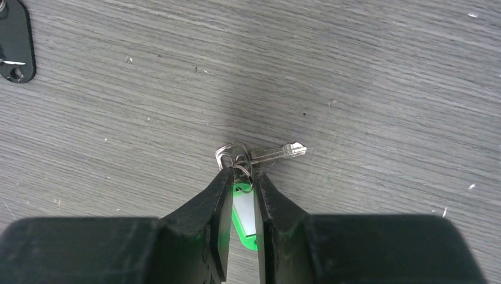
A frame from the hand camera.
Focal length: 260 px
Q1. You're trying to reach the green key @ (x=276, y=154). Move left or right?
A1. right

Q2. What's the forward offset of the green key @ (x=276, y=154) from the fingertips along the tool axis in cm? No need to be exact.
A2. Looks like 1 cm.

